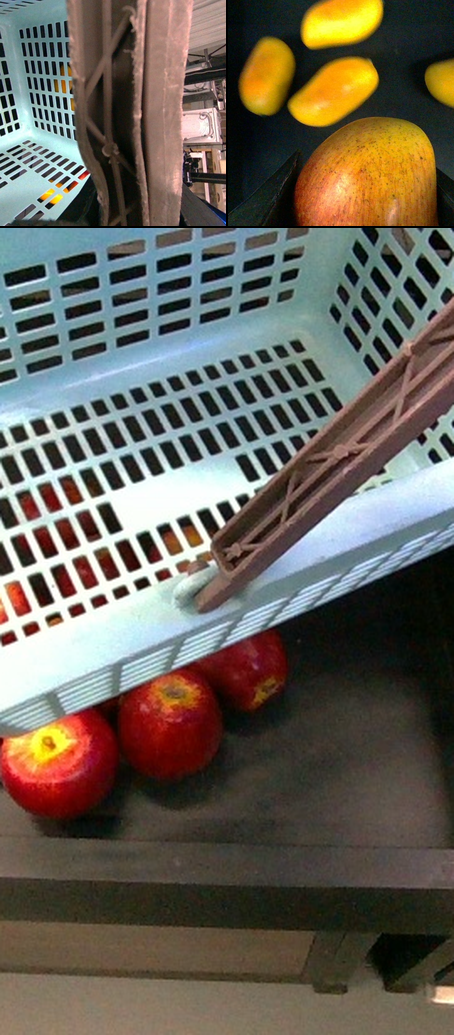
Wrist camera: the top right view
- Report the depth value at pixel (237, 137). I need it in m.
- 0.263 m
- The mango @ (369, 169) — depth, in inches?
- 2.5 in
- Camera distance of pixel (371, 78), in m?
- 0.210 m
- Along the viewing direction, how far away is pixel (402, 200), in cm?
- 6.0 cm
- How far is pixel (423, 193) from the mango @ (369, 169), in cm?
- 2.1 cm
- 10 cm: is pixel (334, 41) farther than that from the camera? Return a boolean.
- True
